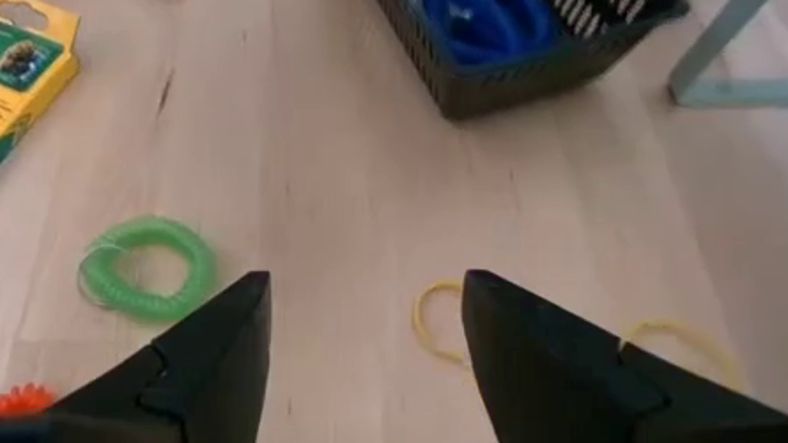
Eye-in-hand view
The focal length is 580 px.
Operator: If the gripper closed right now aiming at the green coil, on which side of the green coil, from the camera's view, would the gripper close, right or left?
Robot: Right.
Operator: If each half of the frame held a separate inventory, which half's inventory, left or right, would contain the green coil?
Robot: Left.
